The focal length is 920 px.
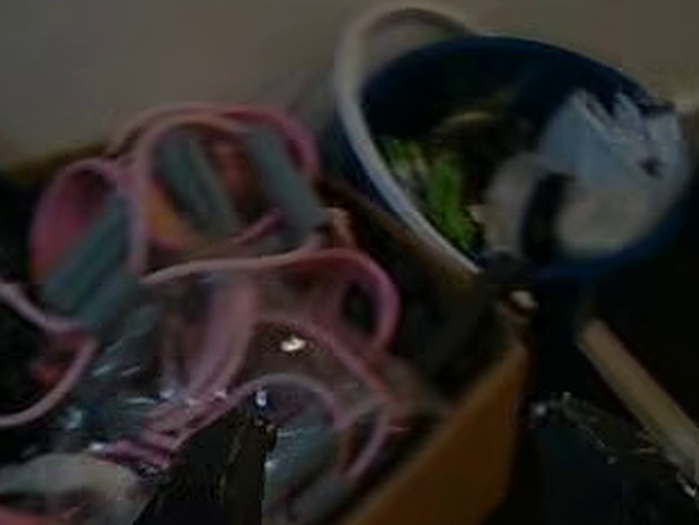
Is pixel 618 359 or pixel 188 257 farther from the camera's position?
pixel 618 359

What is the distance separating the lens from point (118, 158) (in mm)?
711

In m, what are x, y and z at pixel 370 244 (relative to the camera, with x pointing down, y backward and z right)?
(-0.014, -0.734, 0.017)

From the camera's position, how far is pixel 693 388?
94.6cm

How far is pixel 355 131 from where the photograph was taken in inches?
28.84

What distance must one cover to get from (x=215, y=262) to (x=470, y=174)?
290mm

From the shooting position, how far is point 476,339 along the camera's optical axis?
652 mm

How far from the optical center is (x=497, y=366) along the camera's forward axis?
629 millimetres

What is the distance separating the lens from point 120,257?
0.592 meters

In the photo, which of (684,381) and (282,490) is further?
(684,381)

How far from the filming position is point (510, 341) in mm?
646

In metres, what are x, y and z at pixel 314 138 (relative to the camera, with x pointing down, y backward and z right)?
(-0.110, -0.838, -0.031)

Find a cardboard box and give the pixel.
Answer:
[402, 521]

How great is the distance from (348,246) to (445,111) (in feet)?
0.732

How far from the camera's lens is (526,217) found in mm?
795

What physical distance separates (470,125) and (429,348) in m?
0.268

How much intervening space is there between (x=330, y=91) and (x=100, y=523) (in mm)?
483
